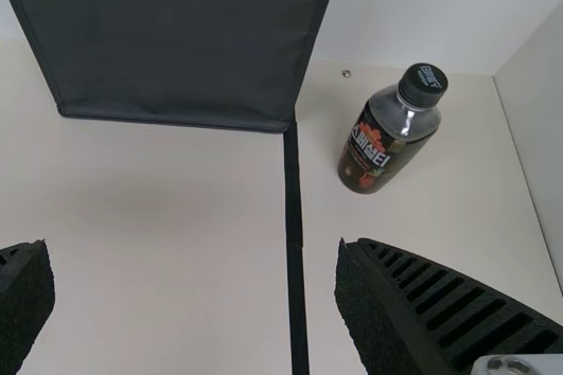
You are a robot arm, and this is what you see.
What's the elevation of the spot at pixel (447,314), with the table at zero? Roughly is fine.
14 inches
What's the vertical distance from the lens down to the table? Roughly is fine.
17 inches
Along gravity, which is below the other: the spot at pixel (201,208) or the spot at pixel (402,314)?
the spot at pixel (201,208)
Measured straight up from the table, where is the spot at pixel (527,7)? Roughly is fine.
4 inches
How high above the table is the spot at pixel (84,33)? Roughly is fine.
5 inches
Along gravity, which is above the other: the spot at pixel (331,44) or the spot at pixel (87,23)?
the spot at pixel (87,23)
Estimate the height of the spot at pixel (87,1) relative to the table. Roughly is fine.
6 inches
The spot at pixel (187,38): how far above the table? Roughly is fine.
5 inches
